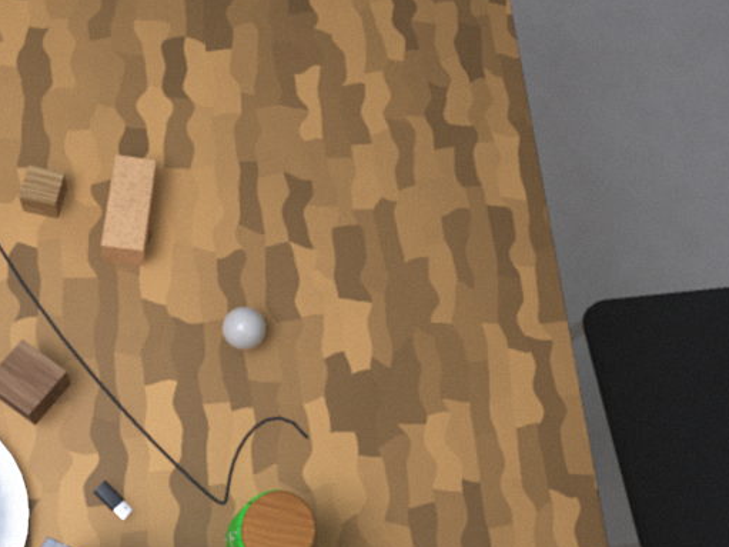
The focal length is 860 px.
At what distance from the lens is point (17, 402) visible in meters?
0.761

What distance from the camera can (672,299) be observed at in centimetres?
152.1

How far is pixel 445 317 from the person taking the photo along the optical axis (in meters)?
0.943

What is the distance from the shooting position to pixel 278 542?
0.690m

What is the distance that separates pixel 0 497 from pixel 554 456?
1.799 ft

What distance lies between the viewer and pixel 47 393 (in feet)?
2.528

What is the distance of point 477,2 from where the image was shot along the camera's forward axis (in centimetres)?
110.8

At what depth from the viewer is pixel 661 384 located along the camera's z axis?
1.456 m

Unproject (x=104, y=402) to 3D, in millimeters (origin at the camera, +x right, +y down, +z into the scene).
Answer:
(-251, 124, 827)

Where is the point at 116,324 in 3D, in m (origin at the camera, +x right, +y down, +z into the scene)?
(-0.248, 0.051, 0.856)

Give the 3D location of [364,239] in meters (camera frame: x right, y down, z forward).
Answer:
(0.000, -0.038, 0.953)

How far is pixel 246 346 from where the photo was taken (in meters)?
0.851

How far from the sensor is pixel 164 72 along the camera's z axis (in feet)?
3.180
